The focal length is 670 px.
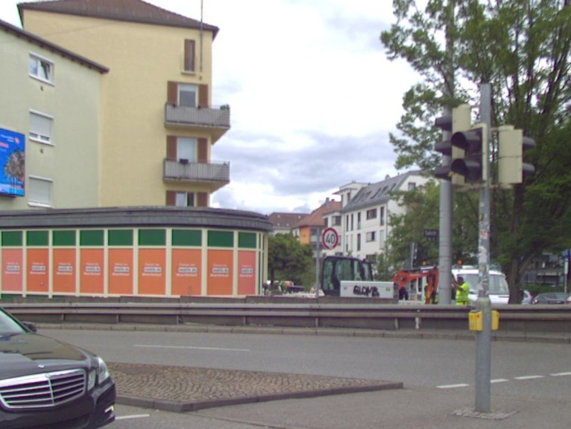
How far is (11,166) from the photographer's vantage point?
29.3 meters

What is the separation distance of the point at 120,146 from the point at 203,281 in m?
16.5

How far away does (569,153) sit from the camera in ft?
48.8

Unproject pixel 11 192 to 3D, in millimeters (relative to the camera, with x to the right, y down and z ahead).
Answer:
(-11865, -876, 29239)

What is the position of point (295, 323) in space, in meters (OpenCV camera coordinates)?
(0.26, 2.77, 17.29)

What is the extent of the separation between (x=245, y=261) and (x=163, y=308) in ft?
15.3

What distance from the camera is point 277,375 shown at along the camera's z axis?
353 inches

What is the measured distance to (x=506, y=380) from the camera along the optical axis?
940 centimetres

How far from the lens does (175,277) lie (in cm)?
2173

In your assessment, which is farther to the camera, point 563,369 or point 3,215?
point 3,215

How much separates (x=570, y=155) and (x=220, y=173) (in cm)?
2382

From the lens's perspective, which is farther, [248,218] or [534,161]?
[248,218]

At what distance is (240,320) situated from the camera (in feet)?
59.0

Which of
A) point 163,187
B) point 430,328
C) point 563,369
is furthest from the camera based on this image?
point 163,187

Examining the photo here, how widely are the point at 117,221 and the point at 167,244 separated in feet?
6.19

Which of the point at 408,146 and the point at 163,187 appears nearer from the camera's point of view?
the point at 408,146

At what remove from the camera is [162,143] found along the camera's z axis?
1448 inches

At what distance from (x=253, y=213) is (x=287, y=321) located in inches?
273

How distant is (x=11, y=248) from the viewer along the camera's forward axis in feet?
78.6

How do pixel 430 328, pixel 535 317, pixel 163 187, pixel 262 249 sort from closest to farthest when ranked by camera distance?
1. pixel 535 317
2. pixel 430 328
3. pixel 262 249
4. pixel 163 187

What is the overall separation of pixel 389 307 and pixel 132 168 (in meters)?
23.2

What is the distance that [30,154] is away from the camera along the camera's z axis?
31.1 meters

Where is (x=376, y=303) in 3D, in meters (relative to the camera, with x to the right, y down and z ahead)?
(2.25, 2.12, 16.35)
